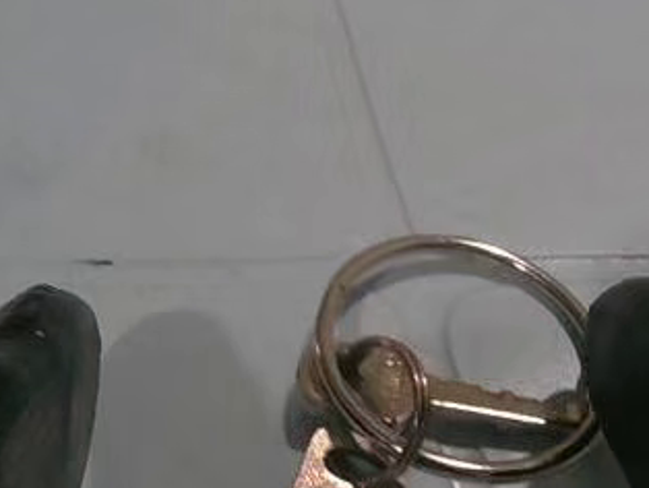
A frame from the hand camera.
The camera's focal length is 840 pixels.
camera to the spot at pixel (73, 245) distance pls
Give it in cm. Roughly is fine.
around 13 centimetres
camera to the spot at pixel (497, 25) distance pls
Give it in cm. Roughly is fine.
around 17 centimetres
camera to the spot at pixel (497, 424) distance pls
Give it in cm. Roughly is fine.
around 11 centimetres
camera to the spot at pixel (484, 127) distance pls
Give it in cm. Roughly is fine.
around 15 centimetres
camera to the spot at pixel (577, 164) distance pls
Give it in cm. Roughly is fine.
around 14 centimetres
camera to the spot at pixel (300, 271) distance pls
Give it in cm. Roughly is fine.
around 13 centimetres
